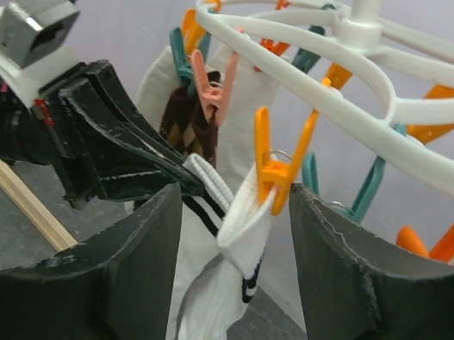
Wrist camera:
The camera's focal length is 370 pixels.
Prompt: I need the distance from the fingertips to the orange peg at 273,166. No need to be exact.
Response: 5 centimetres, roughly.

